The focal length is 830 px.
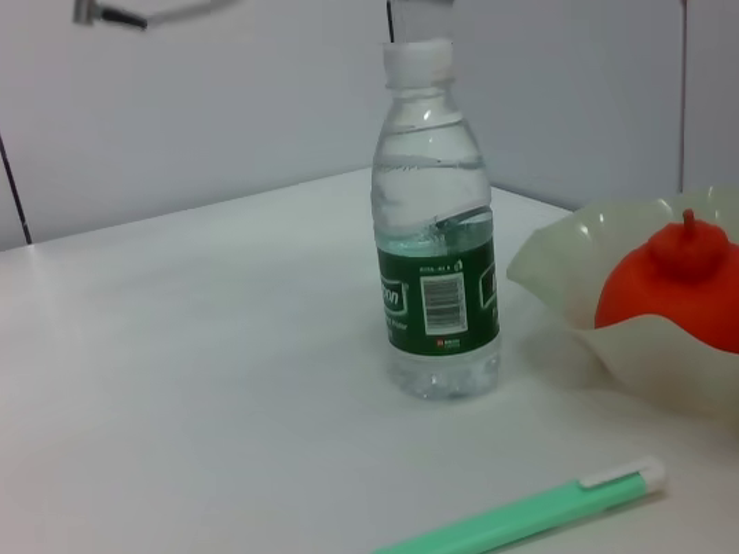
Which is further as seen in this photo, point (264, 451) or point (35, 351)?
point (35, 351)

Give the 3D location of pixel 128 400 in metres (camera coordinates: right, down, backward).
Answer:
(-0.136, 0.070, -0.477)

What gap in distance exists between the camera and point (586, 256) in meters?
0.496

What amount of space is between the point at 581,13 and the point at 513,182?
0.591 feet

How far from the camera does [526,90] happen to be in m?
0.727

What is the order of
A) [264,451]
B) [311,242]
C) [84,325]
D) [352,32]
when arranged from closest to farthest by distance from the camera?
[264,451] → [84,325] → [311,242] → [352,32]

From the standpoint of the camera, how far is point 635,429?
0.389 metres

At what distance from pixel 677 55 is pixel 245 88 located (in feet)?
1.452

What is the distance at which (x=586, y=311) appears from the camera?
47.3 centimetres

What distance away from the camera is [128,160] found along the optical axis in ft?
2.728

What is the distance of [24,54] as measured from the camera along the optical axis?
2.518 feet

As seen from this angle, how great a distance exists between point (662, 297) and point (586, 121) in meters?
0.292

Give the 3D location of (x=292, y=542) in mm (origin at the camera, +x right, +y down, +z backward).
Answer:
(-31, 109, -342)

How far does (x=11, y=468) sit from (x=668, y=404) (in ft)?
1.067

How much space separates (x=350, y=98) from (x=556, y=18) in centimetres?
29.3

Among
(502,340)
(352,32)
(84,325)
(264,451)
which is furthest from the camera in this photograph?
(352,32)

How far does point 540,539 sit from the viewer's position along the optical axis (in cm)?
32.4

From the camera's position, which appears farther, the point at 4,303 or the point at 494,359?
the point at 4,303

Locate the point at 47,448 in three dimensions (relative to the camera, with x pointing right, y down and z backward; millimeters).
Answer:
(-166, 89, -438)

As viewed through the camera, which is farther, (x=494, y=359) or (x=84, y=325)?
(x=84, y=325)

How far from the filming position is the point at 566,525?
330 millimetres

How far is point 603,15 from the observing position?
2.043 ft

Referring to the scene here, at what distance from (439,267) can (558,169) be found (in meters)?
0.355
